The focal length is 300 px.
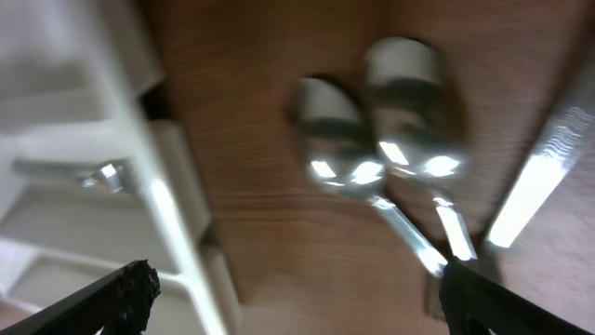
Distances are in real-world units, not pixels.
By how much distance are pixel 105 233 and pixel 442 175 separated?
0.832 feet

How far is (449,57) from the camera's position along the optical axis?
12.3 centimetres

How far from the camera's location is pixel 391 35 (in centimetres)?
12.8

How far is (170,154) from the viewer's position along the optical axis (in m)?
0.185

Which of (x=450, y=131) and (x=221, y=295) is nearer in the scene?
(x=450, y=131)

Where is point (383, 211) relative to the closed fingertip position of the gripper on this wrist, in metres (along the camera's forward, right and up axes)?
(0.075, 0.050, 0.009)

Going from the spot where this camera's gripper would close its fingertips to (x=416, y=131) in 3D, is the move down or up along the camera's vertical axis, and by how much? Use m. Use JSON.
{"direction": "up", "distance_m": 0.050}

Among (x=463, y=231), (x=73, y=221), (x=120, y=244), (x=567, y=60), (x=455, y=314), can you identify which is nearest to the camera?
(x=455, y=314)

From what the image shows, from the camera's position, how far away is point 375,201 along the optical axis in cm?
16.8

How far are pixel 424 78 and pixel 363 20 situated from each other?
0.120 ft

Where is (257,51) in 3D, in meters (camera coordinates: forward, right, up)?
(0.153, -0.019, 0.058)

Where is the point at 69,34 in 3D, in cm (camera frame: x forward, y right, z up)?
(19.1, -14.4, 8.4)

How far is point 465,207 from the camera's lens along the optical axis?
0.496 ft

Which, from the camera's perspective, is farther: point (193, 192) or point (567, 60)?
point (193, 192)

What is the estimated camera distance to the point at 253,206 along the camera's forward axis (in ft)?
0.675

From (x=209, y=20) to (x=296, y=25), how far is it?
4.8cm

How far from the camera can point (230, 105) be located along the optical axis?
174mm

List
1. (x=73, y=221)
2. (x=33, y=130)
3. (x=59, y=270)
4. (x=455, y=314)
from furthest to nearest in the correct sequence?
(x=59, y=270) > (x=73, y=221) > (x=33, y=130) > (x=455, y=314)

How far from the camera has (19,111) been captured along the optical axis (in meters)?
0.250

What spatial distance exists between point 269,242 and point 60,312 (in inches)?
6.30

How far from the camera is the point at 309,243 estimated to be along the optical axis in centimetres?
20.3

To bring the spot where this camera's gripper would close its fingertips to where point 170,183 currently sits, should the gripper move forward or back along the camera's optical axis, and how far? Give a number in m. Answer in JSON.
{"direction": "forward", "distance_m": 0.058}

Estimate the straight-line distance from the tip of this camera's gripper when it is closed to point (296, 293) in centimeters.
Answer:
15.2

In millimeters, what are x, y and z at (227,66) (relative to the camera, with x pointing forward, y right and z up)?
(163, -37, 54)

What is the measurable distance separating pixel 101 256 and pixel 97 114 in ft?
0.403

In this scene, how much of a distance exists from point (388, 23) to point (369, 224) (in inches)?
4.23

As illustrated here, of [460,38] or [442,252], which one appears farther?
[442,252]
